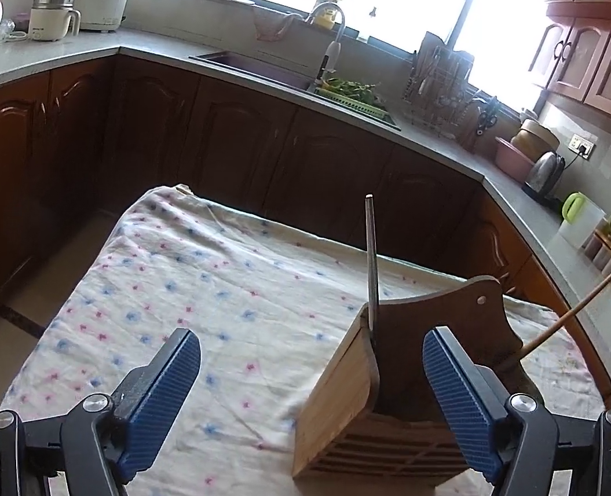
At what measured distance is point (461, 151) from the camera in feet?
4.447

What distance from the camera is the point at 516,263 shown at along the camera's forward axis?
0.870m

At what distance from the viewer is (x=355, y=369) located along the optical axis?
19.8 cm

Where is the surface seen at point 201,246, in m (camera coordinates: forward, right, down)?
(0.419, -0.126, -0.002)

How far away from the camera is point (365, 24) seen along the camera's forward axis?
1474 mm

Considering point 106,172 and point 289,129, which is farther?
point 106,172

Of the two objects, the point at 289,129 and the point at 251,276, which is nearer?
the point at 251,276

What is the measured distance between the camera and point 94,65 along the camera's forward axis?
92.6cm

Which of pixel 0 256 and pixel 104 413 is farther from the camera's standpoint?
pixel 0 256

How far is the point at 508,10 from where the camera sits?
4.513ft

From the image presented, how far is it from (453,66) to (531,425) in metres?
1.585

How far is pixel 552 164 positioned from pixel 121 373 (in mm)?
1532

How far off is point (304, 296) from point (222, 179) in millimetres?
972

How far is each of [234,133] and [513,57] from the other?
1.565 m

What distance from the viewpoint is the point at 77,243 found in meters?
1.218

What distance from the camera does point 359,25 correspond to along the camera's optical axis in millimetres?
1480

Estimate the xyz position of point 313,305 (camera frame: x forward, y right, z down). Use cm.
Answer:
(40.8, 0.9, 6.6)
